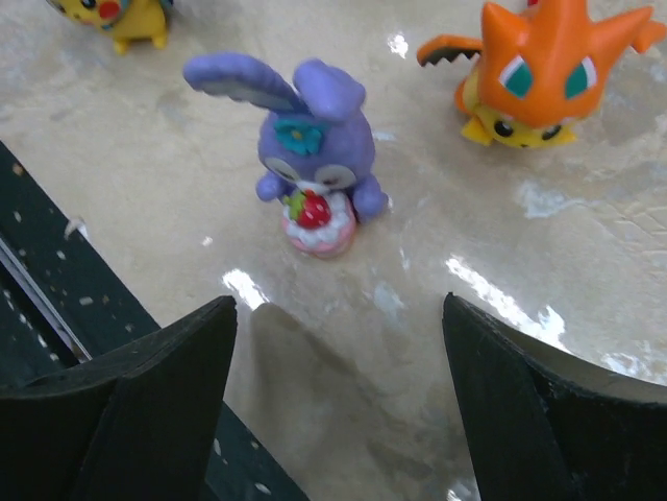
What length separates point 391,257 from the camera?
160 mm

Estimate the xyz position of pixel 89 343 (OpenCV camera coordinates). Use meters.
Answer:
(-0.110, 0.038, 0.177)

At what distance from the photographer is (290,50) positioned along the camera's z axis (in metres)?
0.183

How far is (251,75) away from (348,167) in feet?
0.143

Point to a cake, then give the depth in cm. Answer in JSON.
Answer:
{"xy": [321, 236], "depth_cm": 14.4}

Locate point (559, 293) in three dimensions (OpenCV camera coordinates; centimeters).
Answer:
(7.9, 1.3, 14.8)

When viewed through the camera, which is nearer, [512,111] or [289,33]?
[512,111]

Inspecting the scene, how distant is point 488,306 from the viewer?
151 mm

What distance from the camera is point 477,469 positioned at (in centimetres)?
11.1

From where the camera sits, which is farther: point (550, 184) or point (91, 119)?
point (91, 119)

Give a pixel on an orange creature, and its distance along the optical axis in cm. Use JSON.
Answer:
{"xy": [542, 78], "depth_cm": 10.5}

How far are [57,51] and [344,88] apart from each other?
20.1cm

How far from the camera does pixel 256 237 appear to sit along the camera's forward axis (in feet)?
0.560

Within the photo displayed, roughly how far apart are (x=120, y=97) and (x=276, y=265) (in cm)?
11.6

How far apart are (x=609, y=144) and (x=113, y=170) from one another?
0.210 metres

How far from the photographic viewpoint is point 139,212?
182mm

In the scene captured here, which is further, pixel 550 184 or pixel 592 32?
pixel 550 184

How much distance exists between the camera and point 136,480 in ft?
0.257

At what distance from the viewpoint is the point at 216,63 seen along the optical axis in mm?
83
